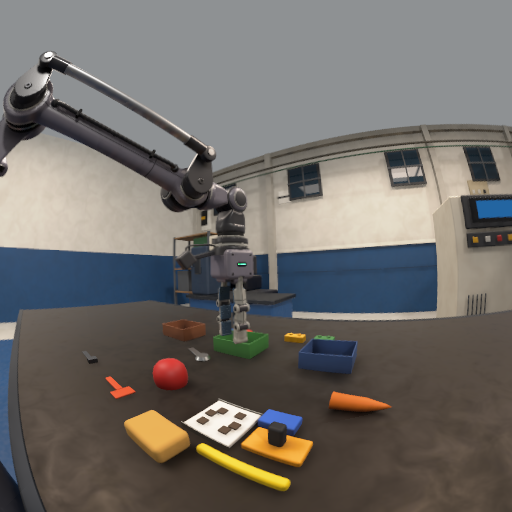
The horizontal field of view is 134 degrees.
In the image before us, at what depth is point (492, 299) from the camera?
4.387 feet

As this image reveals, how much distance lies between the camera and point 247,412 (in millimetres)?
296

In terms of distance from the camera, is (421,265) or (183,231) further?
(183,231)

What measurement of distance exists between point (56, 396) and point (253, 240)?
5946 mm

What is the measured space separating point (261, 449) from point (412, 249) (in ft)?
16.790

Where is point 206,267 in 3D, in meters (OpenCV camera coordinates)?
(-0.854, 0.198, 3.709)

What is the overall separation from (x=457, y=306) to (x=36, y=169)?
25.496ft

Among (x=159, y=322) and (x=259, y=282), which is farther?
(x=259, y=282)

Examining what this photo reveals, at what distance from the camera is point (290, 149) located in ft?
17.943

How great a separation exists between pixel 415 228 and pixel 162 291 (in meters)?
6.996

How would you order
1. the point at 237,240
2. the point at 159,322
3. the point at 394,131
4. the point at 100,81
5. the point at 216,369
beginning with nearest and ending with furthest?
the point at 100,81, the point at 237,240, the point at 216,369, the point at 159,322, the point at 394,131

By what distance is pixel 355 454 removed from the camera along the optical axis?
17.6 cm

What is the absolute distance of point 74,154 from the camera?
3.773 m

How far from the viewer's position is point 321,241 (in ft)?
16.792

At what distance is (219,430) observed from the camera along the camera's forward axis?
242 millimetres

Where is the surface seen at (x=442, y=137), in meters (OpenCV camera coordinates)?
(4.571, -2.905, 3.411)

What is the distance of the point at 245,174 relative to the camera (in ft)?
19.866

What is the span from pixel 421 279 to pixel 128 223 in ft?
24.476

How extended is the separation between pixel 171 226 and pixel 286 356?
6.844 metres

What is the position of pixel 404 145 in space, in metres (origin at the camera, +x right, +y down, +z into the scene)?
(3.607, -2.684, 3.989)

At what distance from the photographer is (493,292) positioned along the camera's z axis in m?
1.337

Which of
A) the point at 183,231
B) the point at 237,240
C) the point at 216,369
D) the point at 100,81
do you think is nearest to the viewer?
the point at 100,81

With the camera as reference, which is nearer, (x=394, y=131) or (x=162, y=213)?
(x=394, y=131)
